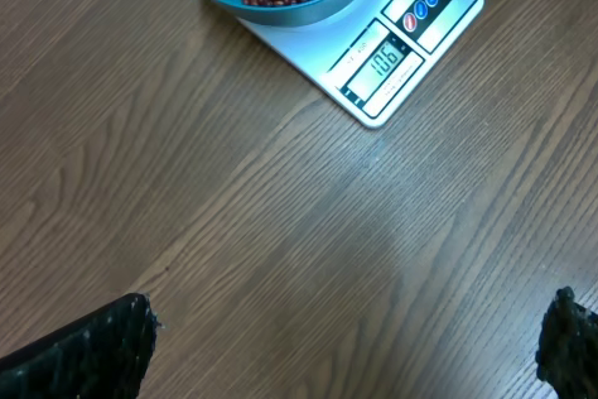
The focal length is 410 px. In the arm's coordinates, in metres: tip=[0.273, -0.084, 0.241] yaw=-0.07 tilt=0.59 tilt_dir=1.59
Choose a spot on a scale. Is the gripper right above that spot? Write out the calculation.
Scale: pixel (405, 42)
Going straight down, the gripper lands at: (369, 252)
Error right in the picture ≈ 0.029 m
Error up in the picture ≈ 0.174 m
Picture right, in the arm's axes = (cos(yaw), sin(yaw)) = (cos(-0.07), sin(-0.07)) = (0.998, -0.070)
Picture up, in the arm's axes = (-sin(yaw), cos(yaw)) = (0.070, 0.998)
Move = error right × picture right + error up × picture up = 0.029 × (0.998, -0.070) + 0.174 × (0.070, 0.998) = (0.041, 0.172) m
New position = tip + move = (0.273, -0.084) + (0.041, 0.172) = (0.314, 0.088) m
Length of the move = √(0.041² + 0.172²) = 0.177 m
Lined up (within 0.02 m)? 0.177 ≥ 0.02, so no
